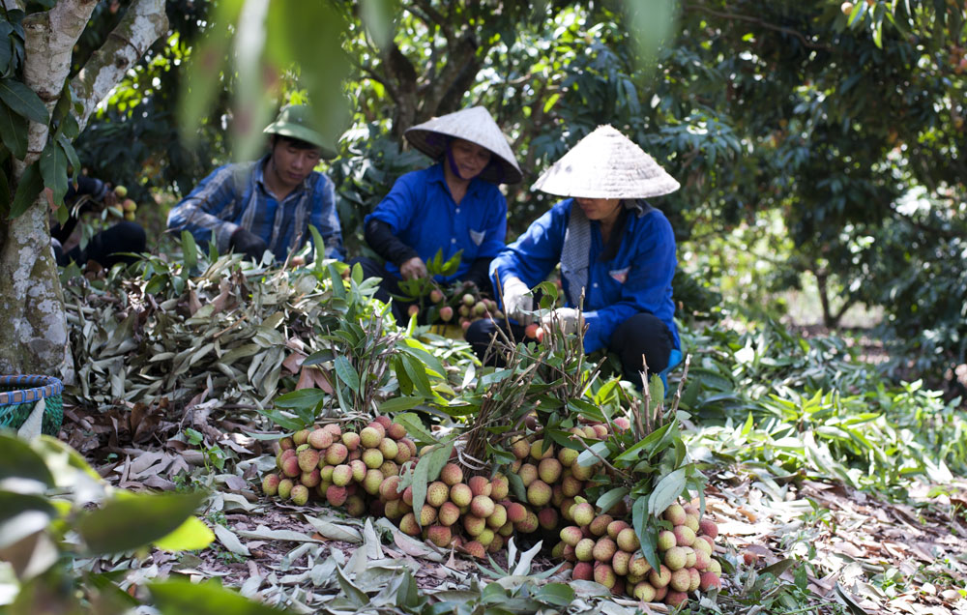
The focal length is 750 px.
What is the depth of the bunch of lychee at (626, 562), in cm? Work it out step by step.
Endpoints: (560, 535), (718, 535)
Actual size ≈ 28.8 cm
Apparent size = 718 - 560 = 158 px
Depth = focal length * actual size / apparent size = 750 * 28.8 / 158 = 136.7 cm
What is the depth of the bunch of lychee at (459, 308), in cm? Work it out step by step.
Endpoints: (409, 312), (497, 306)
Actual size ≈ 35.3 cm
Apparent size = sqrt((497 - 409)^2 + (312 - 306)^2) = 88 px
Depth = focal length * actual size / apparent size = 750 * 35.3 / 88 = 300.9 cm
